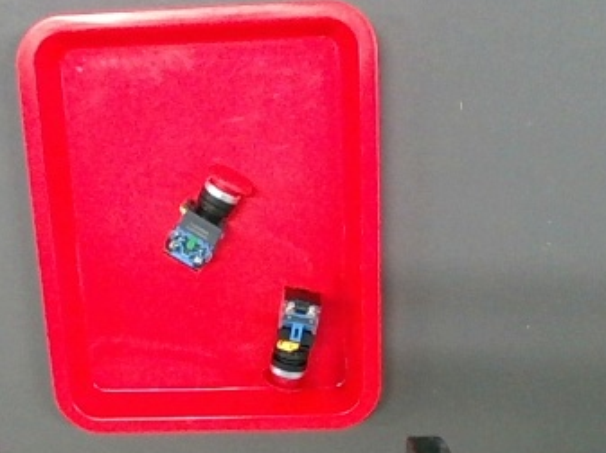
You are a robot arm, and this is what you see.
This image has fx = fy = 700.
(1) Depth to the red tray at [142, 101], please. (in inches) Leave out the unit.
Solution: 21.5
